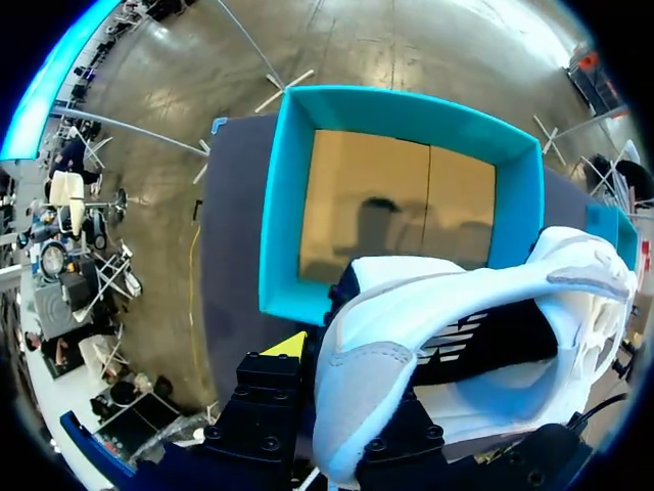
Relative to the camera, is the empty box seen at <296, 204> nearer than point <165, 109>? yes
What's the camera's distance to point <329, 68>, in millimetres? 1052 mm or so.
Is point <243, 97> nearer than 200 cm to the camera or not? yes
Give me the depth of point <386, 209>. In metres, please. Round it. Around 0.35 m.
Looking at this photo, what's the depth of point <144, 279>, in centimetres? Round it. It's roughly 152 cm from the lens.
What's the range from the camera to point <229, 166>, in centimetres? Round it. Looks like 40 cm.
